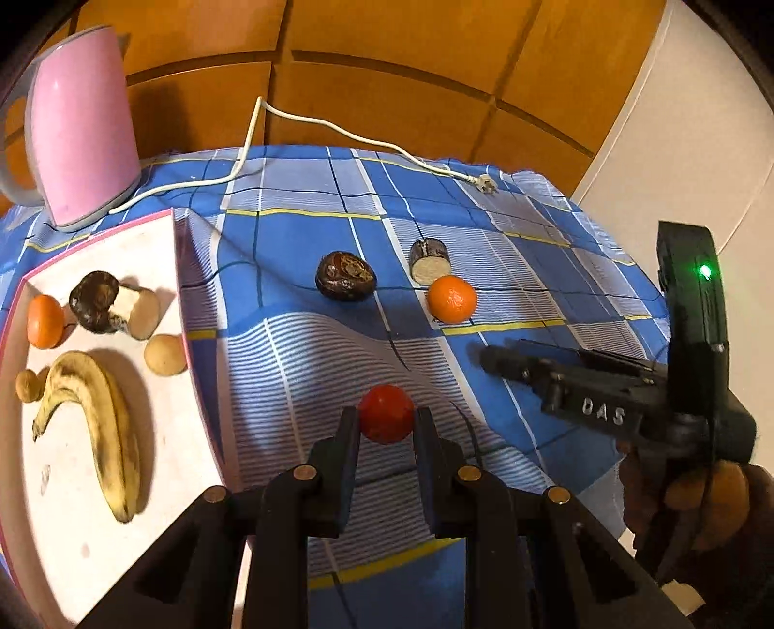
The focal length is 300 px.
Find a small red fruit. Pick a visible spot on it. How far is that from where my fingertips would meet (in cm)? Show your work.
Where the fingertips would meet: pixel (384, 415), depth ≈ 13.1 cm
Small red fruit: pixel (385, 409), depth ≈ 11.9 cm
Ahead = object depth − fingertip depth = 11.9 − 13.1 = -1.2 cm
Right of the fingertips ≈ 0.0 cm
Down from the fingertips ≈ -0.6 cm
Straight-line distance = √(ahead² + right² + down²) = √((-1.2)² + 0.0² + (-0.6)²) = 1.3 cm
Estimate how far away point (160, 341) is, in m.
0.13
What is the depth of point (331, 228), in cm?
27.2
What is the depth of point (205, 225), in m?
0.21
